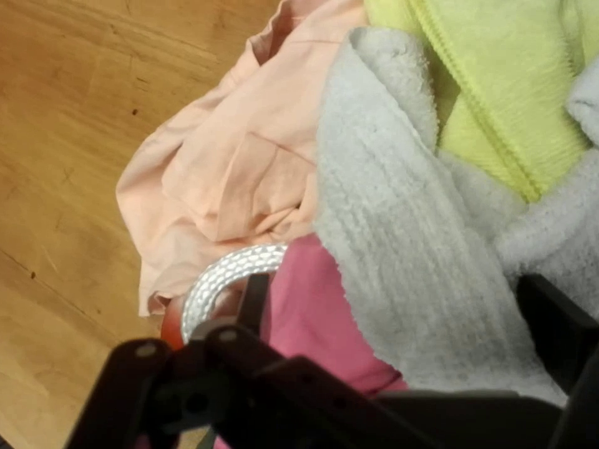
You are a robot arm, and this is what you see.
distance from camera to the point at (442,154):
168 millimetres.
the point at (453,306) depth (from camera):
147 millimetres.
spatial distance the point at (453,306) to the point at (442,154):
56 millimetres.
which farther the point at (583,174) vs the point at (25,308):
The point at (25,308).
camera-to-point at (43,277) distance:
393 millimetres.
the point at (246,167) z distance from camera:
252 millimetres.
depth at the point at (76,95):
377 millimetres.
